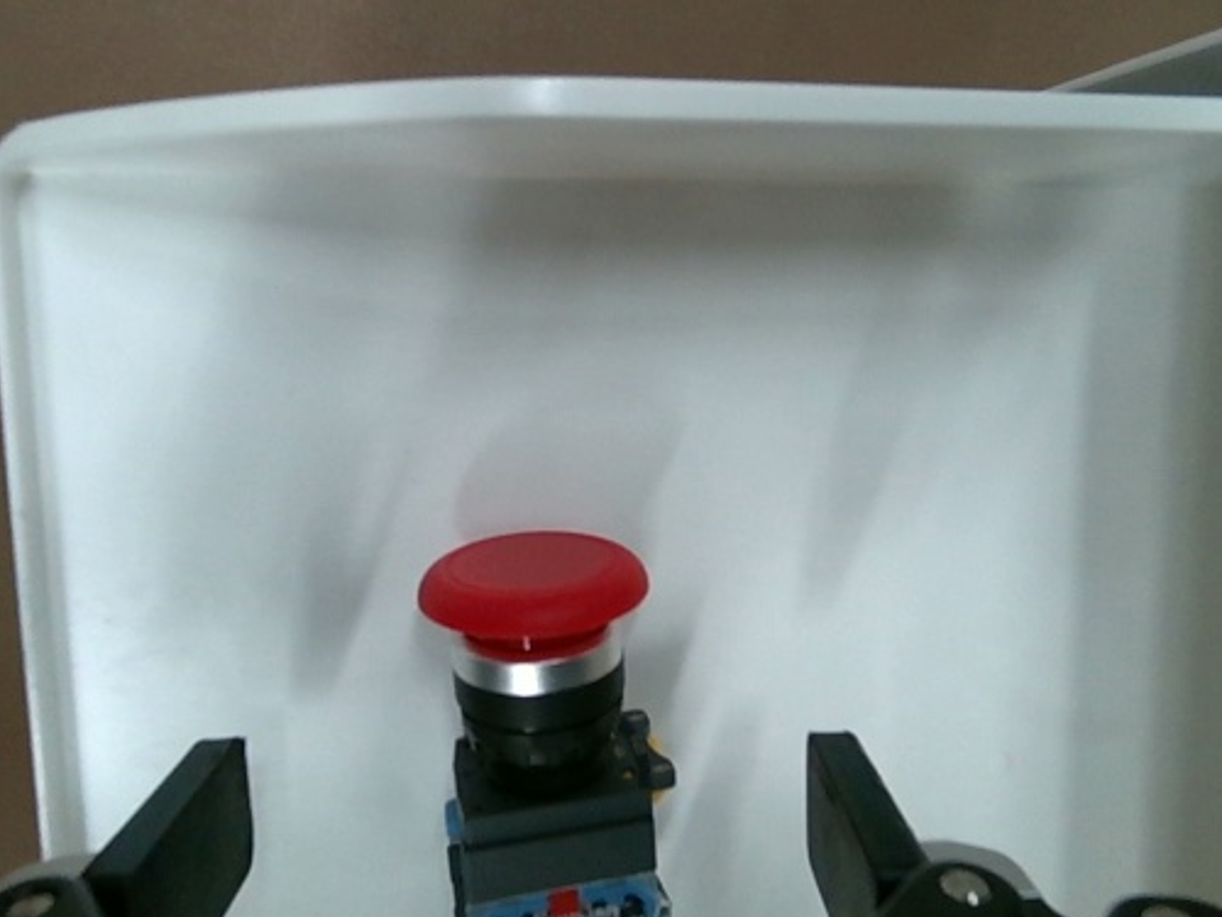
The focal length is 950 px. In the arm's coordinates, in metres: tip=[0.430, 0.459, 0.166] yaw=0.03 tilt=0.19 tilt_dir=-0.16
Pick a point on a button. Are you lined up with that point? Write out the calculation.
Button: pixel (538, 759)
Spot straight below the gripper: (527, 751)
Offset right in the picture ~ 0.001 m
Offset up in the picture ~ 0.002 m
Picture right, in the arm's axes = (cos(yaw), sin(yaw)) = (cos(0.03), sin(0.03)) = (1.000, 0.030)
Picture up, in the arm's axes = (-sin(yaw), cos(yaw)) = (-0.030, 1.000)
Move = offset right * picture right + offset up * picture up = 0.001 * (1.000, 0.030) + 0.002 * (-0.030, 1.000) = (0.001, 0.002) m
New position = tip + move = (0.430, 0.459) + (0.001, 0.002) = (0.431, 0.461) m
Distance to move = sqrt(0.001**2 + 0.002**2) = 0.002 m
Lined up (within 0.02 m)? 0.002 < 0.02, so yes
